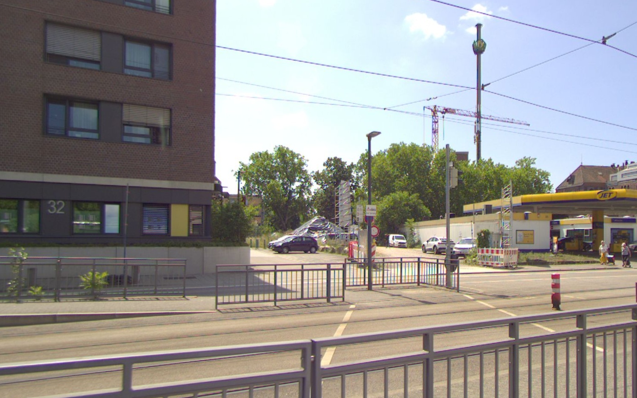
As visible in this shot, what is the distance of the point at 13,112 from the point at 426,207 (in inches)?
2392

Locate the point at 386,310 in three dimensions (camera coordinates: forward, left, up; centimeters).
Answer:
(939, -143, -226)

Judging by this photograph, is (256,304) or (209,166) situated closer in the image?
(256,304)

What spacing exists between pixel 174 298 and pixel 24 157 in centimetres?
1225

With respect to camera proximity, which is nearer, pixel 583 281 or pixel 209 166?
pixel 583 281

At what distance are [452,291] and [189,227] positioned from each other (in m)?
13.5

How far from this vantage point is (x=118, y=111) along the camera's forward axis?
2069 centimetres

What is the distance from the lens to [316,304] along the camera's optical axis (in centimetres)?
1032

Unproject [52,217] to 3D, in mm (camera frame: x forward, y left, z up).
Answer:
(19302, 10918, -790)

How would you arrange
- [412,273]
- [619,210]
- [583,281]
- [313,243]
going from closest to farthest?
1. [583,281]
2. [412,273]
3. [313,243]
4. [619,210]

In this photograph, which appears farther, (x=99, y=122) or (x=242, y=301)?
(x=99, y=122)

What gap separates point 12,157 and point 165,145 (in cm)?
575

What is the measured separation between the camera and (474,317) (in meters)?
8.44

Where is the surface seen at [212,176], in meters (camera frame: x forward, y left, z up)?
(21.93, 5.01, 1.00)

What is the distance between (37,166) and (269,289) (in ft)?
40.6

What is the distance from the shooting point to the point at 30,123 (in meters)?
19.1

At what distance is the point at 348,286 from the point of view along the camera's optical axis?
13468mm

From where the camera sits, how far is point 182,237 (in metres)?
20.3

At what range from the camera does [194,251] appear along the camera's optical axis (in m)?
20.2

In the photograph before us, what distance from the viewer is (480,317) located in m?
8.56

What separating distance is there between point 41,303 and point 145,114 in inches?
521

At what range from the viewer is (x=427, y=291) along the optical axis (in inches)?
490

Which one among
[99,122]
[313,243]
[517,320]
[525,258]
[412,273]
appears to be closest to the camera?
[517,320]
